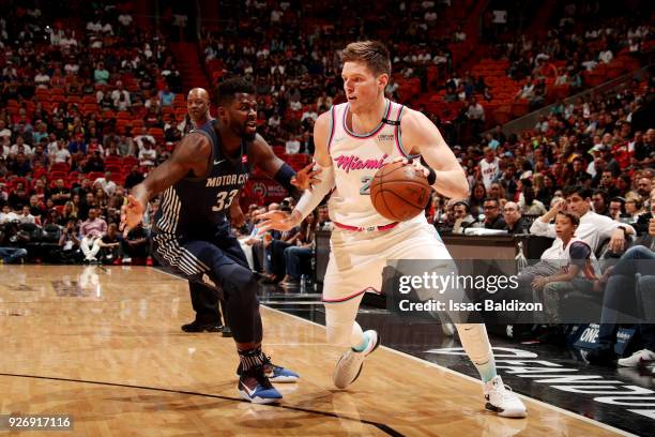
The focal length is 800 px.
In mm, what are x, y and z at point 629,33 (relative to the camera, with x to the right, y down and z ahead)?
(7749, -4732, 20406)

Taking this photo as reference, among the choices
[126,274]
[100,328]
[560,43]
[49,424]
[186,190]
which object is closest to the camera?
[49,424]

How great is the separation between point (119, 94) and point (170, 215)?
55.8ft

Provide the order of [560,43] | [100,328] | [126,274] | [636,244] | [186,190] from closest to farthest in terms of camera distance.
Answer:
[186,190], [636,244], [100,328], [126,274], [560,43]

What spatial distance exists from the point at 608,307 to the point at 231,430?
3382mm

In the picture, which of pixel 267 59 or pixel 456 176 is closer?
pixel 456 176

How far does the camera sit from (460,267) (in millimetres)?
8086

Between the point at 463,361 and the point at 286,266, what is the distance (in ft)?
26.0

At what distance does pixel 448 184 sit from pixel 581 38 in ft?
64.3

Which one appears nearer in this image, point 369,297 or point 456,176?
point 456,176

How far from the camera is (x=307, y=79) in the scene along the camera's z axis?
23062mm

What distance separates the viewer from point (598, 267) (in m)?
6.69

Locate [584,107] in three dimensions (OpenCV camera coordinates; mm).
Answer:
(5430, -2337, 16797)

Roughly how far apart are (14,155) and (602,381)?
1580cm

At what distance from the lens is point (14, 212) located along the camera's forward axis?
16656mm

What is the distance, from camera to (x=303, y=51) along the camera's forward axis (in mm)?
24484

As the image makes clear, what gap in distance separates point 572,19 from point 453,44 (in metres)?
3.66

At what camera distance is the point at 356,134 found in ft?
14.6

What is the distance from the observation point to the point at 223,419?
407 centimetres

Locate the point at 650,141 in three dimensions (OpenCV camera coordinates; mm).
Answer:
(4800, -1138, 11844)

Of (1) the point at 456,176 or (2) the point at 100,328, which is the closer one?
(1) the point at 456,176

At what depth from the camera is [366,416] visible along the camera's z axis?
4.19 meters

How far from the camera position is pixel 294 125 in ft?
69.7
